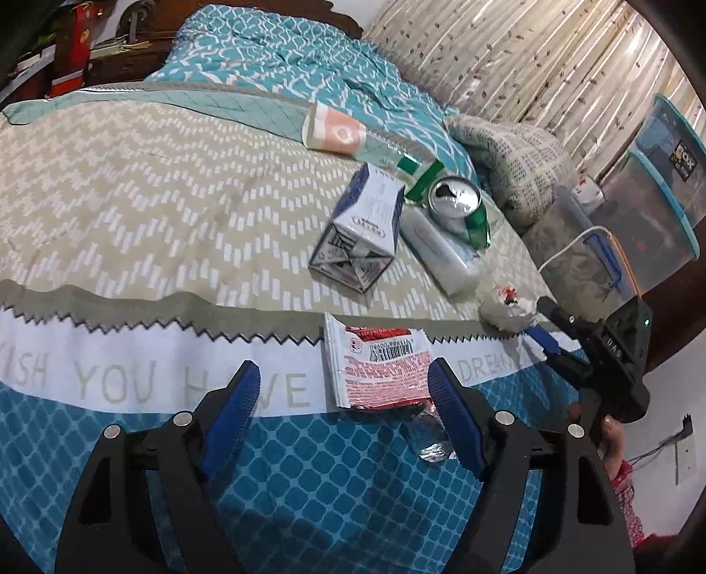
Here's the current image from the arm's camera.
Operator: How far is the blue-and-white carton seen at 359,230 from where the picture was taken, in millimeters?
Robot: The blue-and-white carton seen at 359,230 has a depth from the camera of 163 mm.
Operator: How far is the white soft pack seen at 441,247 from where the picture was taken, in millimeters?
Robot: The white soft pack seen at 441,247 has a depth from the camera of 240 mm.
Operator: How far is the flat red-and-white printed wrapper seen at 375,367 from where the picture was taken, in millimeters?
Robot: The flat red-and-white printed wrapper seen at 375,367 has a depth from the camera of 156 mm.
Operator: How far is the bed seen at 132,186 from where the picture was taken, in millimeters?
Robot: The bed seen at 132,186 has a depth from the camera of 147 mm.
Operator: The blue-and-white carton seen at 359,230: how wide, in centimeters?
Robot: In reality, the blue-and-white carton seen at 359,230 is 4.6 cm wide.
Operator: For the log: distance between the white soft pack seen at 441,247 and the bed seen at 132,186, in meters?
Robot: Taking depth into account, the white soft pack seen at 441,247 and the bed seen at 132,186 are 0.273 m apart.
